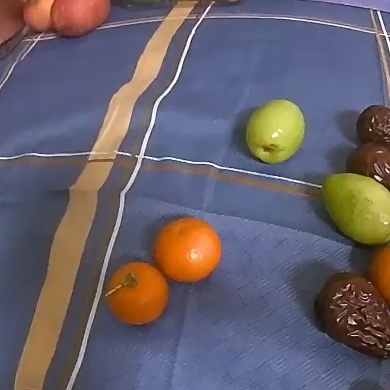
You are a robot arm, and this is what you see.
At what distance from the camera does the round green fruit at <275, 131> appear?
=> Roughly 23.8 centimetres
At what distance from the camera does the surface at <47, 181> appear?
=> Roughly 28.8 centimetres
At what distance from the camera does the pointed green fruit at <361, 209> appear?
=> Roughly 19.6 centimetres
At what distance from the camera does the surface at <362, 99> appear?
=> Roughly 28.3 centimetres
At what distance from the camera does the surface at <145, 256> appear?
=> Roughly 23.3 centimetres
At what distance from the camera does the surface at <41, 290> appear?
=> Roughly 23.3 centimetres
